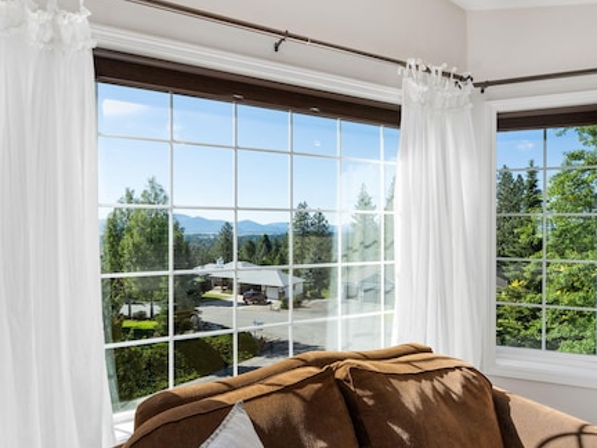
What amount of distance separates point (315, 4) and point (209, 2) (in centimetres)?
59

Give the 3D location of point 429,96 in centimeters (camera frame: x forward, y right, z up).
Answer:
(290, 71, 69)

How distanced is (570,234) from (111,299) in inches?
102

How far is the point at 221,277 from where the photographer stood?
91.5 inches

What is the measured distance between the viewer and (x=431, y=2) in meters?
3.10

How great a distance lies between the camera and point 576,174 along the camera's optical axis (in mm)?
3128

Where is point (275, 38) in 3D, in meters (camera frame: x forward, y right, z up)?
(2.37, -0.10, 0.83)

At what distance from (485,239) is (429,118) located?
84 centimetres

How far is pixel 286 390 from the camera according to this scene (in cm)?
151

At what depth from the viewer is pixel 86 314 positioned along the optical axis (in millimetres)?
1696

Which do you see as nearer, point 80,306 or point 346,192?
point 80,306

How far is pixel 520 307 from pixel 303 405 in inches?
87.5

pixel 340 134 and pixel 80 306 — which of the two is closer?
pixel 80 306

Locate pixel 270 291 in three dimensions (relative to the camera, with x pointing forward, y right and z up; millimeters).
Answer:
(2501, -136, -318)

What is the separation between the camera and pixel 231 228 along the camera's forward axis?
2.35 meters

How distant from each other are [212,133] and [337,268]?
977 mm

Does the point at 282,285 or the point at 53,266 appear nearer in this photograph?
the point at 53,266

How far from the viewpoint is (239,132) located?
2.40 meters

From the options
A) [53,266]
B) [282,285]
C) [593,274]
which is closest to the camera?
[53,266]

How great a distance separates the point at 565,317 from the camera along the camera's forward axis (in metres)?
3.14

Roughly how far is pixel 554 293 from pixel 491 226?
1.77ft

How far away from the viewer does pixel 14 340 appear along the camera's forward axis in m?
1.54

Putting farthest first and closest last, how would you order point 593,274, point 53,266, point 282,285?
point 593,274, point 282,285, point 53,266
